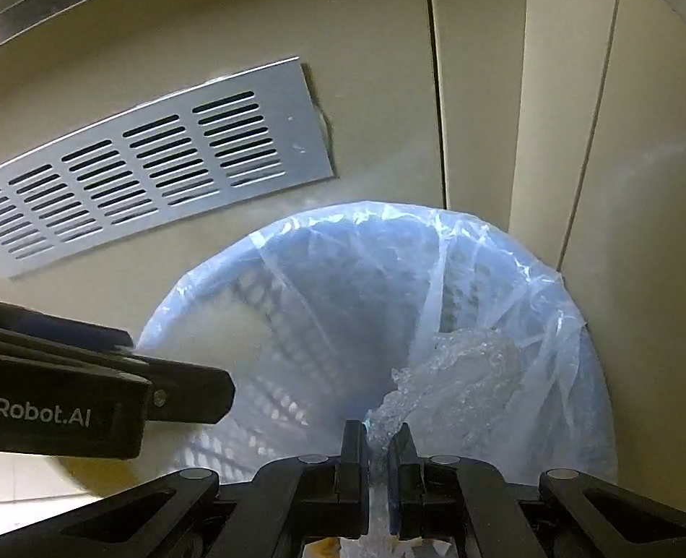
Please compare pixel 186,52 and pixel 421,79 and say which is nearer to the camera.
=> Pixel 186,52
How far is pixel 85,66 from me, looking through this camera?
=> 205 millimeters
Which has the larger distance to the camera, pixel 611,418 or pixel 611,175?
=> Pixel 611,418
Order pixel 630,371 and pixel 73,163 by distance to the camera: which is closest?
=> Pixel 630,371
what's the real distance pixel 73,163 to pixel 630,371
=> 276 millimeters
